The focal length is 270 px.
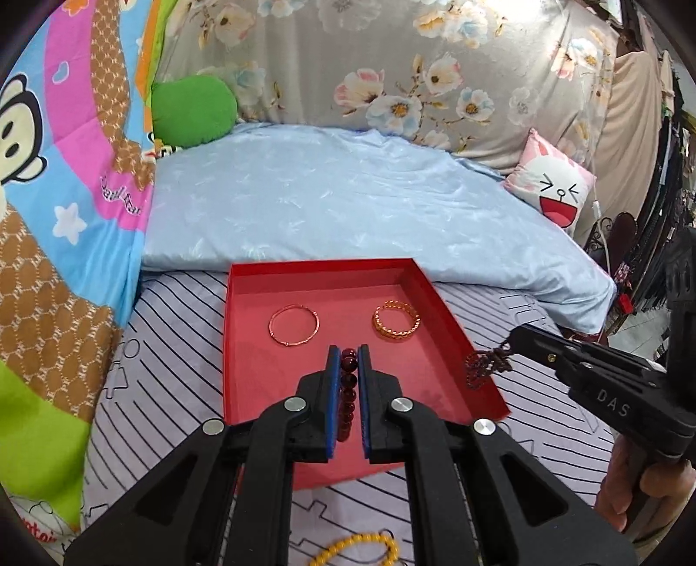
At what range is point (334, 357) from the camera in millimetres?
111

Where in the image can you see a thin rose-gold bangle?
(293,325)

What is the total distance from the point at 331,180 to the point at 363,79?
22.67 inches

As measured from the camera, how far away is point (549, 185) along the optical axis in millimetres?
796

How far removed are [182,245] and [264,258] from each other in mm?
123

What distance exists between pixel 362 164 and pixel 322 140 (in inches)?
8.87

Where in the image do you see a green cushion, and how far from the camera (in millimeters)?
[191, 109], 606 millimeters

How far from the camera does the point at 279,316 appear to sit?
12.07 inches

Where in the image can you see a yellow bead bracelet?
(356, 550)

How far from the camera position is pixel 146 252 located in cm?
29.6

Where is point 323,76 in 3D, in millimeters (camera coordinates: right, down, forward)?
(-88, -747, 756)

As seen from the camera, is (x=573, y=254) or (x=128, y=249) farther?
(x=573, y=254)

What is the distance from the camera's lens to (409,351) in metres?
0.30

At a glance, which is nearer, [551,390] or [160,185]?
[551,390]

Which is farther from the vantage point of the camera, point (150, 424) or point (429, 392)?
point (429, 392)

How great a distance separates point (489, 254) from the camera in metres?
0.45

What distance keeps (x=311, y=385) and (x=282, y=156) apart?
685 millimetres

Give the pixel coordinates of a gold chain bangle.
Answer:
(396, 323)

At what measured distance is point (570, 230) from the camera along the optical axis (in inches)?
31.87

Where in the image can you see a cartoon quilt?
(56,218)

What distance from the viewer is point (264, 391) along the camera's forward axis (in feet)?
0.77

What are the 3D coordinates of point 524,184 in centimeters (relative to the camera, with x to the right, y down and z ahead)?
(71.6, -39.9, 86.3)

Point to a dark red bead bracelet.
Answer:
(348, 387)
